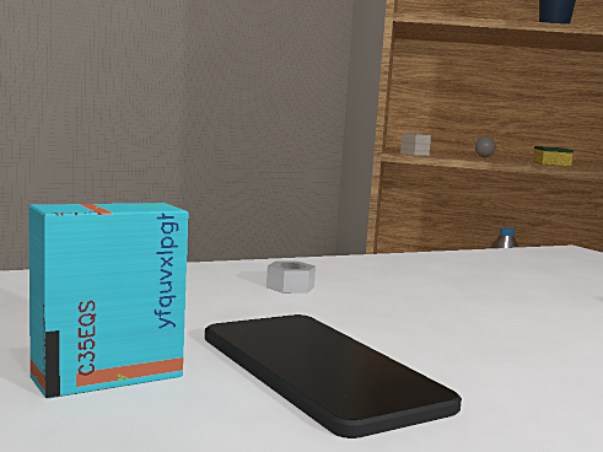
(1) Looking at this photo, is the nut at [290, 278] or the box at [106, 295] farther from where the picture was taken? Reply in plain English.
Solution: The farther one is the nut.
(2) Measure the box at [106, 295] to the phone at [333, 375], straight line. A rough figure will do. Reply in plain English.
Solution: approx 11 cm
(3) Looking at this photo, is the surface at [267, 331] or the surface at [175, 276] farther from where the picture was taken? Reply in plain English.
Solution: The surface at [267, 331] is further.
